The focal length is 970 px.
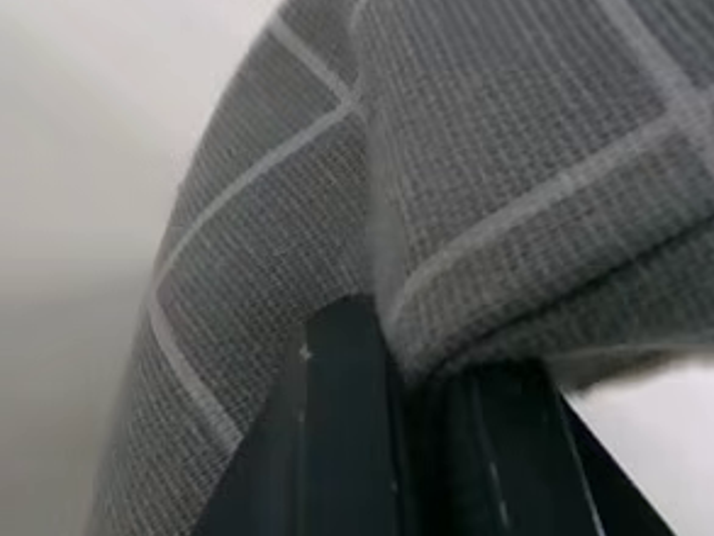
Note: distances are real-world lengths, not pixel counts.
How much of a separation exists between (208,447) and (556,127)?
0.049 metres

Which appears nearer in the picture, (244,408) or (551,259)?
(551,259)

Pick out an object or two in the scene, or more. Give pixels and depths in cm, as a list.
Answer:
- grey plaid pouch (666, 96): 7.6 cm

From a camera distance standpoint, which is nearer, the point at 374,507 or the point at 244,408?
the point at 374,507

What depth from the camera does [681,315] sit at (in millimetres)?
76

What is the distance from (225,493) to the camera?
2.64 inches

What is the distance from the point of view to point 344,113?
0.380ft

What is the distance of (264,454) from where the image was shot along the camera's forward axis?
69 mm

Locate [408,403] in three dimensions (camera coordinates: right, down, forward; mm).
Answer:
(4, 11, 75)

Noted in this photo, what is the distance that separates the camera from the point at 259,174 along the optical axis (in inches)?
4.68

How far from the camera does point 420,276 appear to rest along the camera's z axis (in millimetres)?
79

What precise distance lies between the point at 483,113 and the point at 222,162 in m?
0.049

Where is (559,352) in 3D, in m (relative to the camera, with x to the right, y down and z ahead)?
(0.016, 0.007, 0.076)

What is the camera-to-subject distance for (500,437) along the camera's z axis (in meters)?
0.068

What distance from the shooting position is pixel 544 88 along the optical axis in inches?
3.26

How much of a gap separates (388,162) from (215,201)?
0.116 ft
